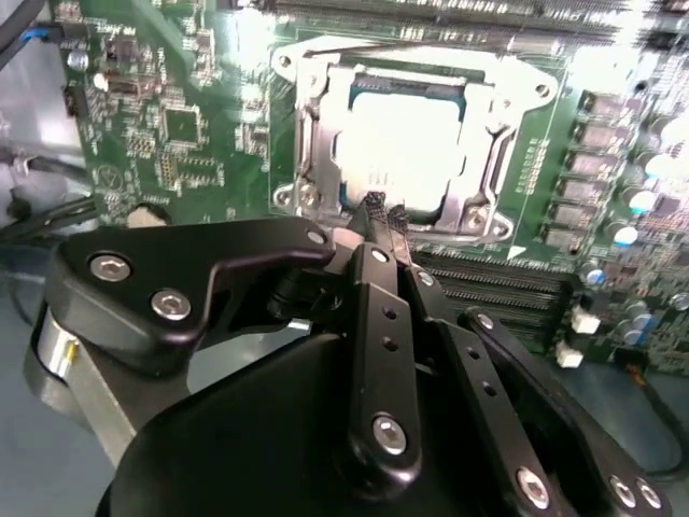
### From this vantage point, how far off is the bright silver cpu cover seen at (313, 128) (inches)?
Approximately 7 inches.

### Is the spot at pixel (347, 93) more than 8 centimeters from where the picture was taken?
yes

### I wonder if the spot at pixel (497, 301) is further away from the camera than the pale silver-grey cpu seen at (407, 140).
yes

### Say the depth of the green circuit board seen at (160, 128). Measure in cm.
18 centimeters.

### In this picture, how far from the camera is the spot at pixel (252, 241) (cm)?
About 10 centimeters.

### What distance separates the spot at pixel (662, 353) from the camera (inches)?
Estimated at 8 inches.

